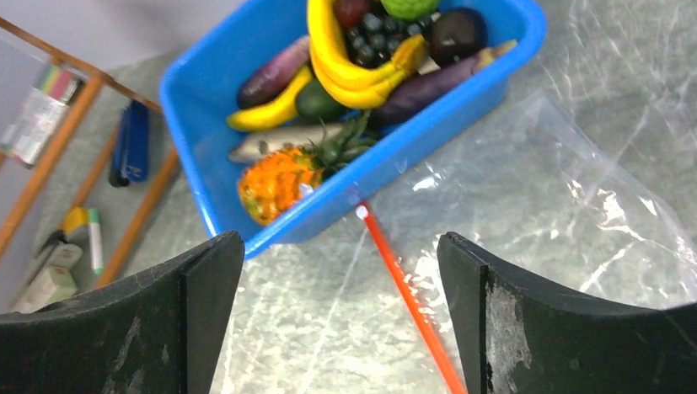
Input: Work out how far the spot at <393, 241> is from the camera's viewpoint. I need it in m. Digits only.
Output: 0.445
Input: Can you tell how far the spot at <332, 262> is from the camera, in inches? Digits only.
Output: 18.4
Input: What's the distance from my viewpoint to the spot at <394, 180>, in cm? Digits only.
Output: 46.5
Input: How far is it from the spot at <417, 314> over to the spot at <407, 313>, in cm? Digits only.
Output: 1.5
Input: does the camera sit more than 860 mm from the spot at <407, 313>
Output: No
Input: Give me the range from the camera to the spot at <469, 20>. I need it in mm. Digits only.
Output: 372
